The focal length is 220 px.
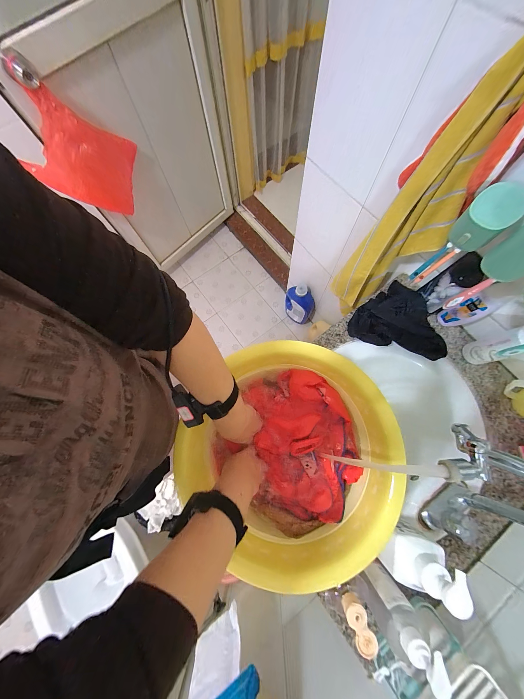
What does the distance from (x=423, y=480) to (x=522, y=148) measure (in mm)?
617

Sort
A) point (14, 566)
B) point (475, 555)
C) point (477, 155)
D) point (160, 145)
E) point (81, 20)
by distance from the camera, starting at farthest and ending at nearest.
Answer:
point (160, 145) → point (81, 20) → point (475, 555) → point (477, 155) → point (14, 566)

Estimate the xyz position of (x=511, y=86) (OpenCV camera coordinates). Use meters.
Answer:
(0.336, -0.354, 0.298)

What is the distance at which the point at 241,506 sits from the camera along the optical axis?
1.023 feet

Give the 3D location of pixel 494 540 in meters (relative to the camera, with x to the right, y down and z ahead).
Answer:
(0.497, 0.409, 0.473)

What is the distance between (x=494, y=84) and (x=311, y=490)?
26.82 inches

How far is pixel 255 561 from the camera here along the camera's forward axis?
1.155 feet

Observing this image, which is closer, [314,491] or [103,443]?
[103,443]

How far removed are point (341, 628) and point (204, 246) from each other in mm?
1840

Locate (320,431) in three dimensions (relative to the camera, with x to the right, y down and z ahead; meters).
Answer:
(0.120, 0.168, 0.452)

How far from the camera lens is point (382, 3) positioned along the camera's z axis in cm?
40.3

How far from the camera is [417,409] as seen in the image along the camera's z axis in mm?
613

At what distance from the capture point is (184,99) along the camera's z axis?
1.008 metres

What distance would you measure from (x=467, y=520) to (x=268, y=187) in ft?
6.526

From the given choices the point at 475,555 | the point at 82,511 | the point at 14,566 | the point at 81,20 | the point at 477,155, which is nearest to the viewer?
the point at 14,566

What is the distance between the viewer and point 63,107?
65.7 centimetres

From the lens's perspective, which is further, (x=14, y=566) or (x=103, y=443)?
(x=103, y=443)

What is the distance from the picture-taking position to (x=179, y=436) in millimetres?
416

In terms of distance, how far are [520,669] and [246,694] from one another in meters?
0.466

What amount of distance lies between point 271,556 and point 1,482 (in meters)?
0.385

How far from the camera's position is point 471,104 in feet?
1.074

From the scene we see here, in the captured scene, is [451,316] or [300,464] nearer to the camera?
[300,464]

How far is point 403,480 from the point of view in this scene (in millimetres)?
354
